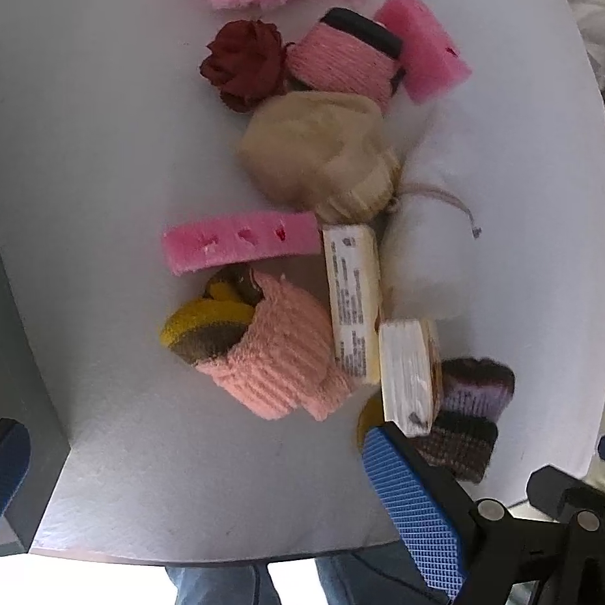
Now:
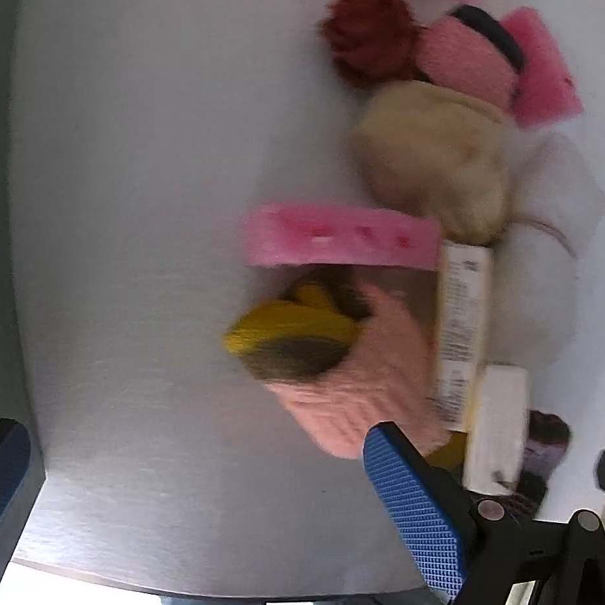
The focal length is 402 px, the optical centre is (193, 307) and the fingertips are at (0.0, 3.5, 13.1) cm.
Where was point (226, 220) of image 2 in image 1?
[151, 238]
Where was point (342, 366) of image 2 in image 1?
[243, 342]
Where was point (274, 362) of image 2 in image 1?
[194, 347]
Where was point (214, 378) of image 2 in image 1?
[163, 367]
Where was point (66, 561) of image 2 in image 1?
[73, 543]
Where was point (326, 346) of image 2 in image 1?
[230, 328]
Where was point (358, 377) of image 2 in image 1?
[256, 348]
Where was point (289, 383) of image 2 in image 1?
[208, 361]
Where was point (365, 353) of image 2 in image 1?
[259, 329]
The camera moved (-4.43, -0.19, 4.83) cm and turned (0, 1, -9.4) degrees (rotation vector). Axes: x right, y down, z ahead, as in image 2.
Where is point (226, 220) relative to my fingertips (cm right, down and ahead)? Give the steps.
Same point in image 1: (151, 238)
Lens distortion: small
With the camera's turn undone = (151, 238) rotated by (0, -1, 9.4) degrees = (156, 231)
Parallax in x = 156 - 226 = -70 px
Pixels from centre = 156 - 193 = -37 px
Depth = (focal length * move right - pixels from centre * move ahead) / parallax = (402 * (-4.43) - (-37) * 4.83) / (-70) = (-1780.86 - (-178.71)) / (-70) = -1602.15 / (-70) = 22.9 cm
Right of the camera = (x - centre x) * depth / focal length = (226 - 193) * 22.9 / 402 = 1.9 cm
Down from the camera = (y - centre y) * depth / focal length = (220 - 307) * 22.9 / 402 = -5.0 cm
Offset = (right, down, depth) - fingertips = (1.9, -5.0, 22.9) - (0.0, 3.5, 13.1) = (1.9, -8.5, 9.8) cm
Between the fingers? no
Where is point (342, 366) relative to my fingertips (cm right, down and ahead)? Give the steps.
Same point in image 1: (243, 342)
Lens distortion: too large to triangulate
Depth: about 18.2 cm
Right of the camera: about 7.1 cm
Down from the camera: about 2.9 cm
Offset = (right, down, depth) - fingertips = (7.1, 2.9, 18.2) - (0.0, 3.5, 13.1) = (7.1, -0.6, 5.1) cm
Between the fingers? no
